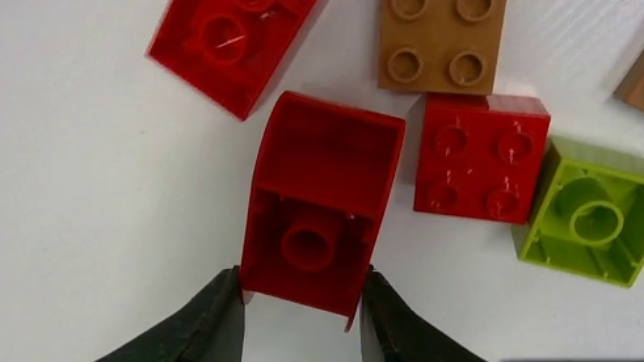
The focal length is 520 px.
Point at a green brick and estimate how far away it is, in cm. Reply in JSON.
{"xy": [605, 203], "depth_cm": 13.2}
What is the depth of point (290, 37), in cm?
12.8
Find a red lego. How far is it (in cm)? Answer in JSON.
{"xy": [483, 144], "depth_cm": 13.5}
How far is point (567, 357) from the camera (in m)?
0.18
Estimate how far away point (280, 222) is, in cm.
14.0
